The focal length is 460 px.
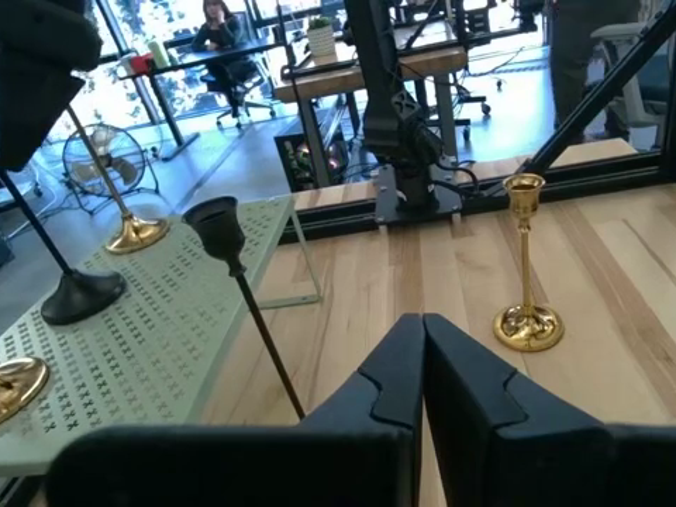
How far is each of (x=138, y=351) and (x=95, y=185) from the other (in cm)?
389.6

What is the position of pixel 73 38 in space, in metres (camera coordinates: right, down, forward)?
(-0.161, -0.132, 0.295)

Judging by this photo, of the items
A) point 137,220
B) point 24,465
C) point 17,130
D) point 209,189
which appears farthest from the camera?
point 209,189

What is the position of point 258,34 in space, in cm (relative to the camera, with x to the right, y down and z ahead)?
(-61.5, -172.2, 366.5)

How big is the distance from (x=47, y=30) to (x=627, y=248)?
0.583 m

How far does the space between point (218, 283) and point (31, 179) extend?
4.422 m

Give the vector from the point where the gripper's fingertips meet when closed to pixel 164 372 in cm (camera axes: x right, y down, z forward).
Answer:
(-13.6, 5.9, 20.8)

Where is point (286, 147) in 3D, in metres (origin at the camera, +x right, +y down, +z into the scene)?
(-0.274, -0.582, 2.545)

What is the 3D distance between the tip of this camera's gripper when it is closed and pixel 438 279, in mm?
465

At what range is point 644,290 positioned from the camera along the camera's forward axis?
0.452 m

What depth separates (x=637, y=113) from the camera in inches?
70.67

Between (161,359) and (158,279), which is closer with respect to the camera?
(161,359)

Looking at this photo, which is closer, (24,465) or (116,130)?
(24,465)

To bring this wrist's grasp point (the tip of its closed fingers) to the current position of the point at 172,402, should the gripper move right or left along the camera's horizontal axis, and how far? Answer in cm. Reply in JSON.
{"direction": "left", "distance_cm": 12.2}

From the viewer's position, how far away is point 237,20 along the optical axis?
362.1cm

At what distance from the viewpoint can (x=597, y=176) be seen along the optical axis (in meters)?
0.646

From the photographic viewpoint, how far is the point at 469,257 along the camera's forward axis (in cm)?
58.2

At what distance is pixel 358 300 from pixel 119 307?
0.872 feet

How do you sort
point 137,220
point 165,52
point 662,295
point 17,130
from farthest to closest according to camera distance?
point 165,52, point 137,220, point 662,295, point 17,130

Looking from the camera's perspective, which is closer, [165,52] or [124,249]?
[124,249]

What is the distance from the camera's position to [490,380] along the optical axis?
0.225ft

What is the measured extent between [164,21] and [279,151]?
210.3 cm

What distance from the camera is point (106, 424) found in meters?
0.288

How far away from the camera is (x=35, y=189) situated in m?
3.991

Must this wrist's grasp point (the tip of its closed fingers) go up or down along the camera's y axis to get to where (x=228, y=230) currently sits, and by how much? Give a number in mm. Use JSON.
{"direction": "up", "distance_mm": 34}

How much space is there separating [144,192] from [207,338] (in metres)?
3.644

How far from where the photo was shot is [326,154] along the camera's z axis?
2025mm
